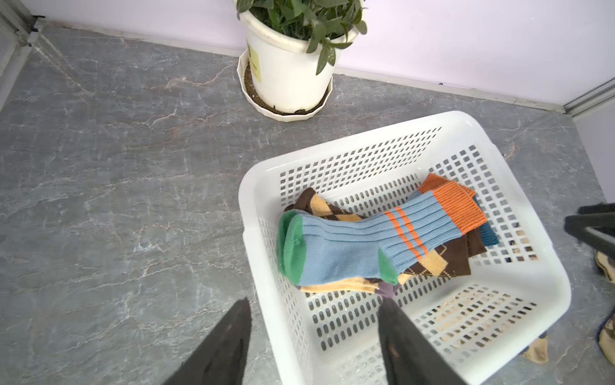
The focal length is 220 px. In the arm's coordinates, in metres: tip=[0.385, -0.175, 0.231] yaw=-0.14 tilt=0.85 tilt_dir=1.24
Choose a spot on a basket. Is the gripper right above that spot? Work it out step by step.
Basket: pixel (481, 314)
Spot straight below the gripper: (282, 292)
Offset right in the image ≈ 0.253 m
Offset up in the image ≈ -0.030 m
Image right, in the arm's axes = (cos(yaw), sin(yaw)) = (cos(-0.14), sin(-0.14)) = (0.990, -0.140)
Image up, in the arm's axes = (-sin(yaw), cos(yaw)) = (0.140, 0.990)
Move = offset right × image right + offset up × image up = 0.253 × (0.990, -0.140) + (-0.030) × (0.140, 0.990) = (0.246, -0.065) m
Goal = tip + move = (0.385, -0.175) + (0.246, -0.065) = (0.631, -0.240) m
Distance to move = √(0.246² + (-0.065)²) = 0.254 m
Lined up (within 0.02 m)? 0.254 ≥ 0.02, so no
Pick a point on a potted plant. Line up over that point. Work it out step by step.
Potted plant: pixel (299, 32)
Spot straight below the gripper: (282, 292)
Offset right in the image ≈ 0.004 m
Offset up in the image ≈ 0.253 m
Image right, in the arm's axes = (cos(yaw), sin(yaw)) = (cos(-0.14), sin(-0.14)) = (0.990, -0.140)
Image up, in the arm's axes = (-sin(yaw), cos(yaw)) = (0.140, 0.990)
Move = offset right × image right + offset up × image up = 0.004 × (0.990, -0.140) + 0.253 × (0.140, 0.990) = (0.039, 0.250) m
Goal = tip + move = (0.385, -0.175) + (0.039, 0.250) = (0.424, 0.075) m
Distance to move = √(0.039² + 0.250²) = 0.253 m
Lined up before moving (within 0.02 m)? 0.253 ≥ 0.02, so no
